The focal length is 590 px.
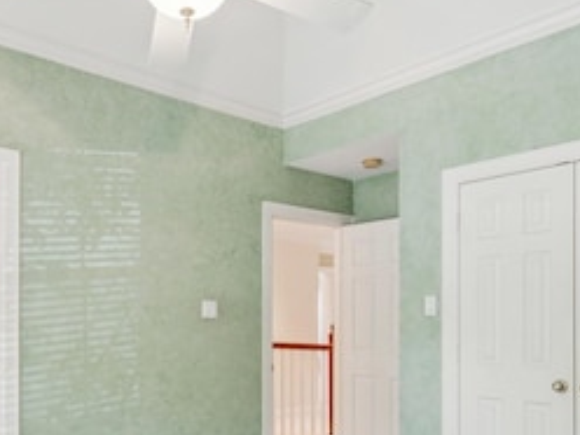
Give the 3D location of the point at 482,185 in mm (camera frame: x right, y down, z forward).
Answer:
(1054, -136, 3590)

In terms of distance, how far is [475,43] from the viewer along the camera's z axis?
3.68 m

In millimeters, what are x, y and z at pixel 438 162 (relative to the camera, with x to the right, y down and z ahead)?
(851, -285, 3789)

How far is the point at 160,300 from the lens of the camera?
3694 mm

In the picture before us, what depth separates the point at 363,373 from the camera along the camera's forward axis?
4804mm

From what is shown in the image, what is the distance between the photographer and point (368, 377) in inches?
188

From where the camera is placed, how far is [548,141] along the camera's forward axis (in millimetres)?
3385

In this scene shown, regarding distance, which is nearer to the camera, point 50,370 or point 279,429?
point 50,370

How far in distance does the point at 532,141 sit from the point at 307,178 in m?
1.83

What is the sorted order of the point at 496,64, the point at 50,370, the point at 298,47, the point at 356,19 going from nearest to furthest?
the point at 356,19, the point at 50,370, the point at 496,64, the point at 298,47

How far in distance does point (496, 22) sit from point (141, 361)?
2.78 meters

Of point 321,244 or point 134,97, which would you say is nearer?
point 134,97

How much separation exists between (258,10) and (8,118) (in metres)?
1.85

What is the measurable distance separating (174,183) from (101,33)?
971 mm

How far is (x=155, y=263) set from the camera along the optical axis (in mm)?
3706

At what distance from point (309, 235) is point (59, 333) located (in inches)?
214

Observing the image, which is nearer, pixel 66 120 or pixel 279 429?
pixel 66 120

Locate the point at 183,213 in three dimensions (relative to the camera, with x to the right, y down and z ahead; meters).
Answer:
(-0.73, 0.00, 3.93)

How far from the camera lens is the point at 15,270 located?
3.02 metres

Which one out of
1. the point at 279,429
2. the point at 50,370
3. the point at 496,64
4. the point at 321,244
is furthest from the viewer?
the point at 321,244

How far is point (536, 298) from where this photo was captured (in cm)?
330

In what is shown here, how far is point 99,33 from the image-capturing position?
3519 mm

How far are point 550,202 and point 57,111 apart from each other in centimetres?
273
